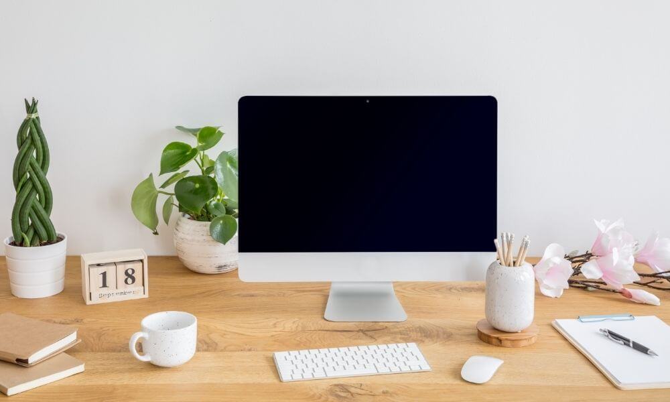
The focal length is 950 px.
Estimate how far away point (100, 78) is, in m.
2.218
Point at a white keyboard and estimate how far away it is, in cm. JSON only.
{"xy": [349, 361], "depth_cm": 169.4}
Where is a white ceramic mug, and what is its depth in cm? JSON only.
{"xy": [166, 338], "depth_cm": 166.9}
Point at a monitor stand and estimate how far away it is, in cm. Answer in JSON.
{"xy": [364, 303], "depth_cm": 194.9}
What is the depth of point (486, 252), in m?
1.907
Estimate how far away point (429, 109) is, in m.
1.883
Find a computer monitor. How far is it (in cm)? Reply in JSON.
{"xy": [367, 194], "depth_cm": 189.0}
